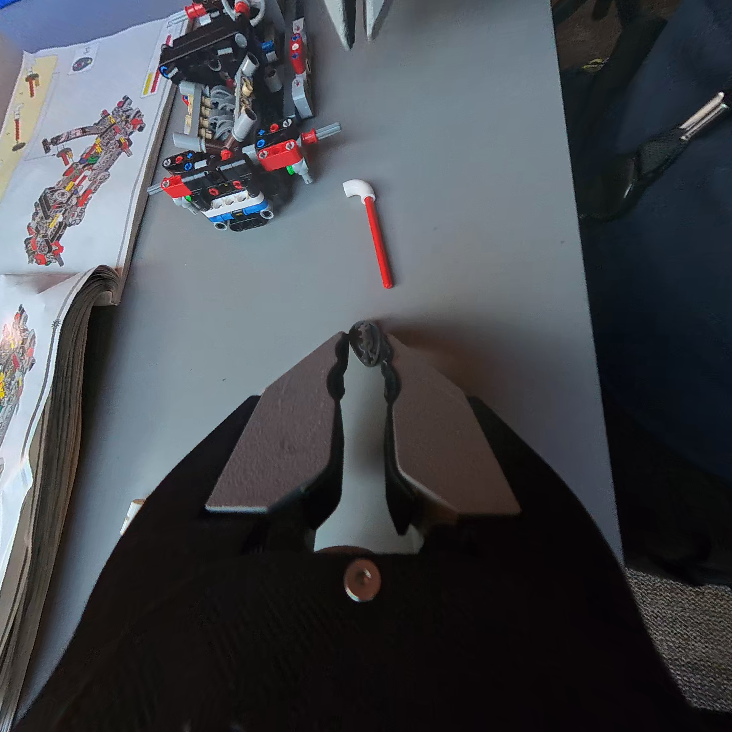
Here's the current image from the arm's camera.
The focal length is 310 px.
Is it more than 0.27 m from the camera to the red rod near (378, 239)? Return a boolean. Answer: false
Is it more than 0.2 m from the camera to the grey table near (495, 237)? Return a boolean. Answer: false
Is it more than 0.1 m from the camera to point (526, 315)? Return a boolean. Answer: true
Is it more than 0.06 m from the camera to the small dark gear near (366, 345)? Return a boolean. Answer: true
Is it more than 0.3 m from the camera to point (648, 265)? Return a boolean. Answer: false
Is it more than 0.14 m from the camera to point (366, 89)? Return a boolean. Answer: true
